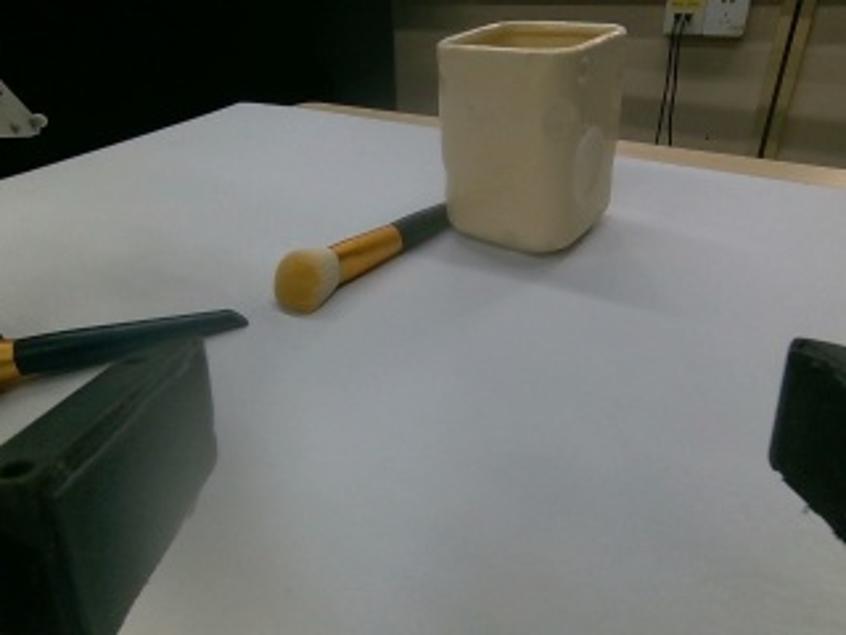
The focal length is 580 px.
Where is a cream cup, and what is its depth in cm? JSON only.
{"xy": [527, 130], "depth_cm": 28.0}
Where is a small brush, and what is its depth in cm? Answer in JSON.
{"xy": [358, 252], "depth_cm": 31.0}
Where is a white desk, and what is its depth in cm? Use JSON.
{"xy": [474, 437], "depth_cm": 21.3}
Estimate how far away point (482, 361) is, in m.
0.250
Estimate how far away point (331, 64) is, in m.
1.344
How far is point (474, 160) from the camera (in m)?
0.308
